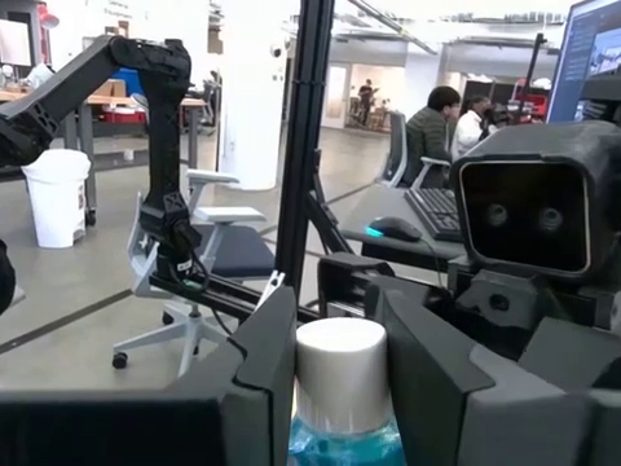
| which nearer the spot at pixel <276, 168> or the spot at pixel <351, 34> | The spot at pixel <276, 168>. |
| range to the spot at pixel <9, 211> | 3.19 metres. |
| depth at the spot at pixel <303, 109> | 0.55 metres. |
| the spot at pixel <446, 250> z distance from camera | 0.94 metres. |
| camera range to the spot at pixel <163, 310> | 1.93 metres. |
| the spot at pixel <391, 99> distance from lens | 5.03 metres. |
